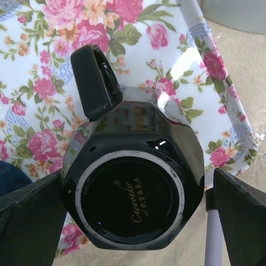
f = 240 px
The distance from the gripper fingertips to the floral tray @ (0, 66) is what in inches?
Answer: 6.0 inches.
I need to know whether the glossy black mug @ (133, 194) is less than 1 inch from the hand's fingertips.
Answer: No.
